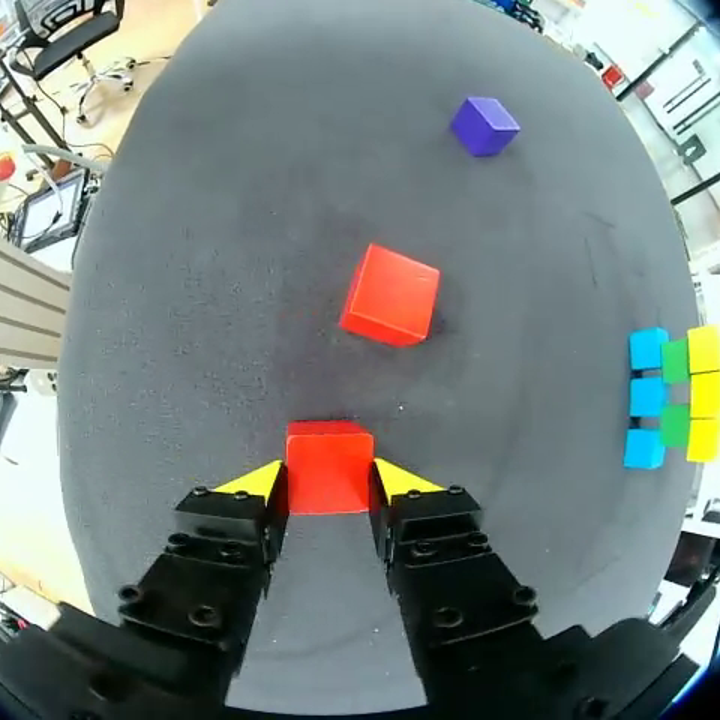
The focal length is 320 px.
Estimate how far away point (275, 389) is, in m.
0.13
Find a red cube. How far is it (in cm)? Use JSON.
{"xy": [392, 296], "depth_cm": 11.1}
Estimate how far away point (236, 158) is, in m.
0.14
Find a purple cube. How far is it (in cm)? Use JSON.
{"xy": [485, 126], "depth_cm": 14.1}
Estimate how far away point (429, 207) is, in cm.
15.3
